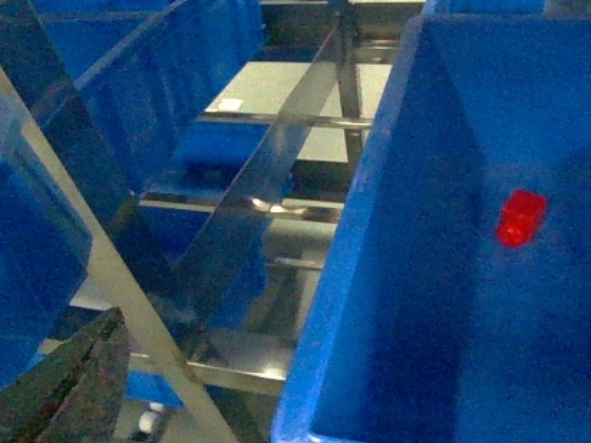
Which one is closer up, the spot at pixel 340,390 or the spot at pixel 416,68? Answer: the spot at pixel 340,390
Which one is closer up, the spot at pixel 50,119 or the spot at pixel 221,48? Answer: the spot at pixel 50,119
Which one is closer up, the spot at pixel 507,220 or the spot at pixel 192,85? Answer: the spot at pixel 507,220
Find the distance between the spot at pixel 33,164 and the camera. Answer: 331 millimetres
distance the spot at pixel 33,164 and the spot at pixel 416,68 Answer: 339 millimetres
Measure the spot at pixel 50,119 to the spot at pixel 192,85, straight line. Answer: 512 millimetres
